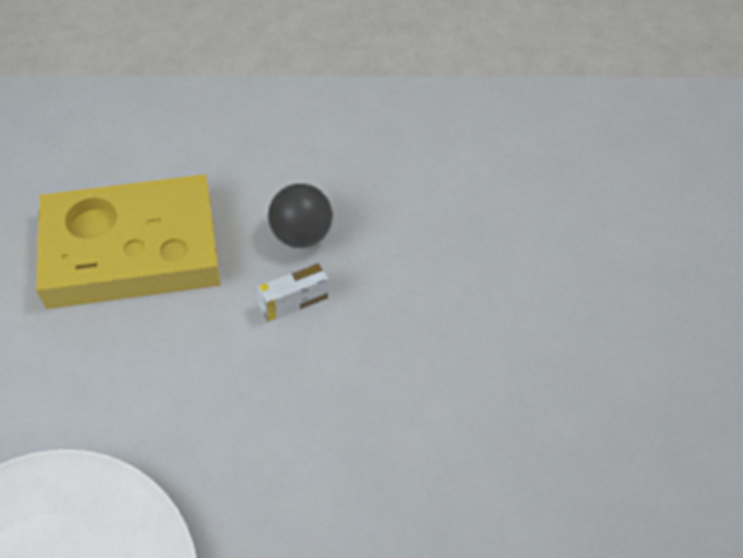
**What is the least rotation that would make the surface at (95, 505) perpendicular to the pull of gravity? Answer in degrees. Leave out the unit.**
17

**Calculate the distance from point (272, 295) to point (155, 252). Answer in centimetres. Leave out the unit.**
12.7

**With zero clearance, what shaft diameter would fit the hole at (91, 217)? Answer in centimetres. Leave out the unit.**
5.3

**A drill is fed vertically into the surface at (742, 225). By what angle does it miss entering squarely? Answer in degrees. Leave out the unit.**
0

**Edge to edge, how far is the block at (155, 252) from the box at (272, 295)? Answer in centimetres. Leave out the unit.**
4.6

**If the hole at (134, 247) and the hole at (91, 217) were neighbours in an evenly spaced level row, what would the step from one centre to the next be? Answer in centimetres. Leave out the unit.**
6.1

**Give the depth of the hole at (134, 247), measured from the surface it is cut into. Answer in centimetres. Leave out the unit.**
0.5

